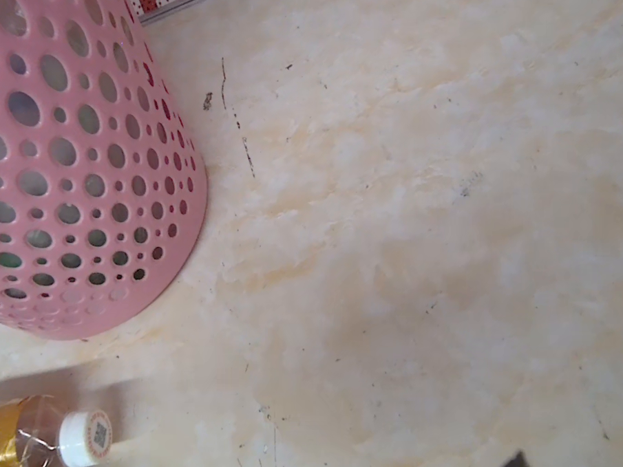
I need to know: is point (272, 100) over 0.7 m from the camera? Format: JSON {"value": false}
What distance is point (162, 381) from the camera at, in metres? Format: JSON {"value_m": 0.303}
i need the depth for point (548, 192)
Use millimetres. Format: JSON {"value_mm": 325}
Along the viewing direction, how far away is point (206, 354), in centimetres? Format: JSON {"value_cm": 30.8}
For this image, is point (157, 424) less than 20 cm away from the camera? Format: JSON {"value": false}
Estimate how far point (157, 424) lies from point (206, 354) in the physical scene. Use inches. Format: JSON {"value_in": 2.1}
